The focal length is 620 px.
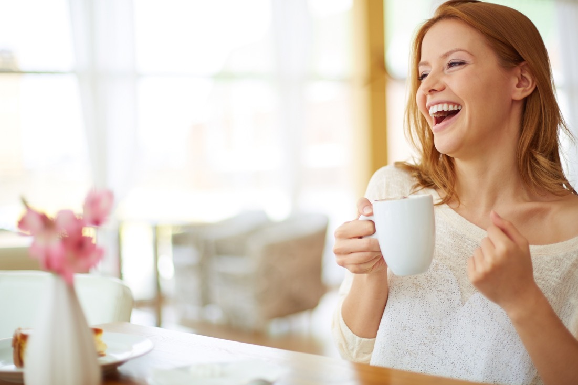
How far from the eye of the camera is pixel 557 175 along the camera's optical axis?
133 centimetres

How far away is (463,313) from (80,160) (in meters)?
4.60

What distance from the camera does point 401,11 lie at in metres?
6.59

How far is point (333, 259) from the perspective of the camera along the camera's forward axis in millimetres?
6029

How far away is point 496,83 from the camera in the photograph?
1.28 meters

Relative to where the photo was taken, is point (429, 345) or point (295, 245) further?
point (295, 245)

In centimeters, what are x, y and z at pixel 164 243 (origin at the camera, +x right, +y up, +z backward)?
(-119, -49, -590)

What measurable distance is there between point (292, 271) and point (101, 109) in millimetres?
2099

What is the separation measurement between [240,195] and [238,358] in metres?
4.97

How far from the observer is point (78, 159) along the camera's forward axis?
17.3 feet

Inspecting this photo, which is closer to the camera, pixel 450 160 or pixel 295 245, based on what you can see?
pixel 450 160

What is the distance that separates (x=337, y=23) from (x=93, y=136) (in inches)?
109

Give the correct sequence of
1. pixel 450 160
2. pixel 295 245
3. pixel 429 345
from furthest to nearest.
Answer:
pixel 295 245
pixel 450 160
pixel 429 345

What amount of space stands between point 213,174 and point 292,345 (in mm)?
2298

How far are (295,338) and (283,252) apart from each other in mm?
577

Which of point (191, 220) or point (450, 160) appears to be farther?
point (191, 220)

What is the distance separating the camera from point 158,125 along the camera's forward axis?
552 cm

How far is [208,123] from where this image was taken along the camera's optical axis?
574 cm

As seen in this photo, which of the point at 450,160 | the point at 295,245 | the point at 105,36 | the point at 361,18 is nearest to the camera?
the point at 450,160

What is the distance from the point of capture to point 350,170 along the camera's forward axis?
6376 millimetres

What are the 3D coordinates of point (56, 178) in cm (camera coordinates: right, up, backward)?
(-197, 12, -524)

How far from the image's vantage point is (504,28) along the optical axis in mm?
1281

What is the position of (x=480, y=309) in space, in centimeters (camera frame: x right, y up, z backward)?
(37, -23, -119)
